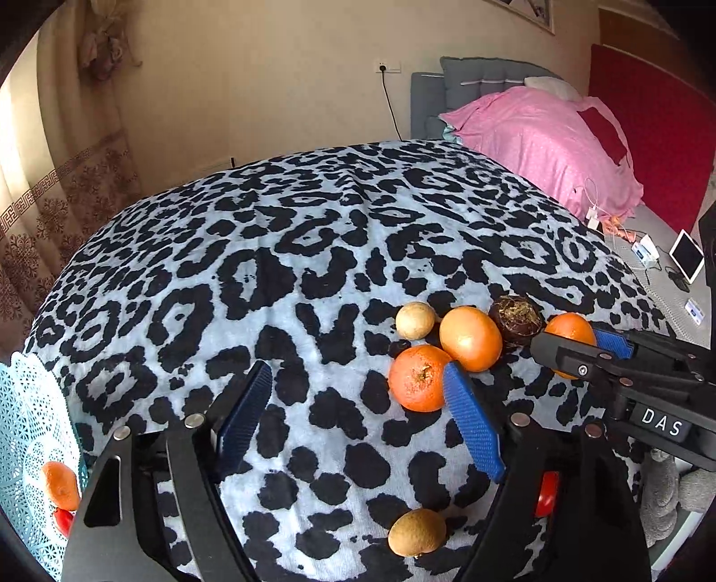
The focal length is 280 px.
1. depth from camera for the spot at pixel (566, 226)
Approx. 277 mm.
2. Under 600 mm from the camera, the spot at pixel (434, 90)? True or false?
False.
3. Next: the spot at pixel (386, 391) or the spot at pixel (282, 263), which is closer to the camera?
The spot at pixel (386, 391).
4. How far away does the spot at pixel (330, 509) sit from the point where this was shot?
Approx. 112 mm.
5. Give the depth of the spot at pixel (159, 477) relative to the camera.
Approx. 110 mm.
